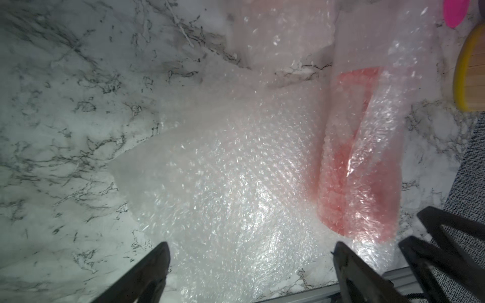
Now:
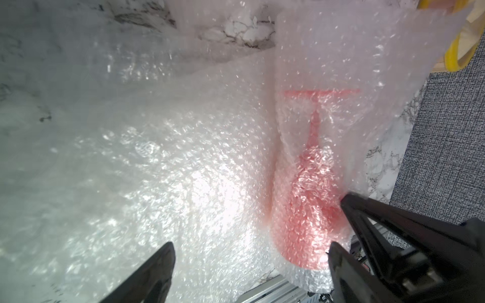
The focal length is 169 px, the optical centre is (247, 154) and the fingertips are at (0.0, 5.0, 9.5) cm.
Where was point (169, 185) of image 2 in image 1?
[224, 181]
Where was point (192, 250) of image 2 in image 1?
[230, 239]
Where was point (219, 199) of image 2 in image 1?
[255, 199]
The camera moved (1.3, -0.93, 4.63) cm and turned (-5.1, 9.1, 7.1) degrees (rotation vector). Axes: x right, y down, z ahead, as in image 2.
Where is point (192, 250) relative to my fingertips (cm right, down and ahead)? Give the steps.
Same point in image 1: (230, 239)
Lens distortion: small
Without the rotation = (230, 239) rotated by (5.1, -9.1, -7.1) degrees = (213, 226)
Shift in y = 226 - 250 = -24 px
Pixels from centre = 226 - 154 = 72 px
Depth = (focal length * move down - pixels from centre * move ahead) / shift = (169 * (-0.93) - 72 * 4.63) / (-24) = (-157.17 - 333.36) / (-24) = -490.53 / (-24) = 20.4 cm
Right of the camera ~ -6.6 cm
Down from the camera ~ 10.8 cm
Offset = (right, down, depth) - fingertips = (-6.6, 10.8, 20.4) - (0.0, 5.0, 9.5) = (-6.6, 5.8, 10.9) cm
Between the fingers? no
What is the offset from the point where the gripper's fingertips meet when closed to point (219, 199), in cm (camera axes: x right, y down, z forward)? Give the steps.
Same point in image 1: (255, 199)
Lens distortion: small
Without the rotation = (255, 199) rotated by (5.1, -9.1, -7.1) degrees = (233, 184)
Shift in y = 184 - 199 = -15 px
Pixels from centre = 184 - 154 = 30 px
Depth = (focal length * move down - pixels from centre * move ahead) / shift = (169 * (-0.93) - 30 * 4.63) / (-15) = (-157.17 - 138.9) / (-15) = -296.07 / (-15) = 19.7 cm
Right of the camera ~ -3.2 cm
Down from the camera ~ 4.9 cm
Offset = (right, down, depth) - fingertips = (-3.2, 4.9, 19.7) - (0.0, 5.0, 9.5) = (-3.2, -0.1, 10.2) cm
Between the fingers? no
